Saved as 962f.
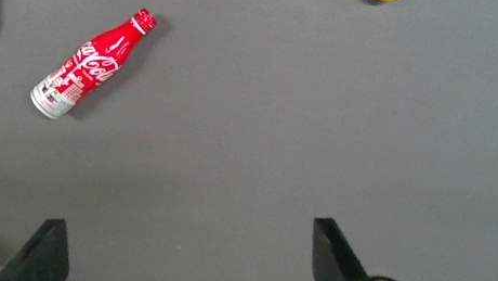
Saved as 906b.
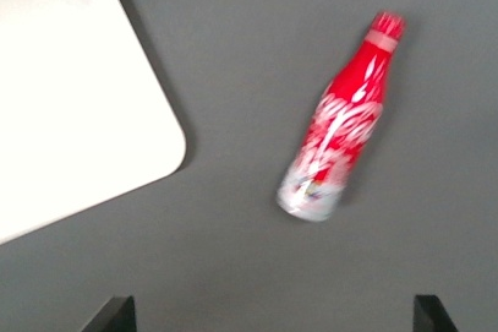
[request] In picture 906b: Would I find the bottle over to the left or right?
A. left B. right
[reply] B.
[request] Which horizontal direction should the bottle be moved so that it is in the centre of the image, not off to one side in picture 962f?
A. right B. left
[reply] A.
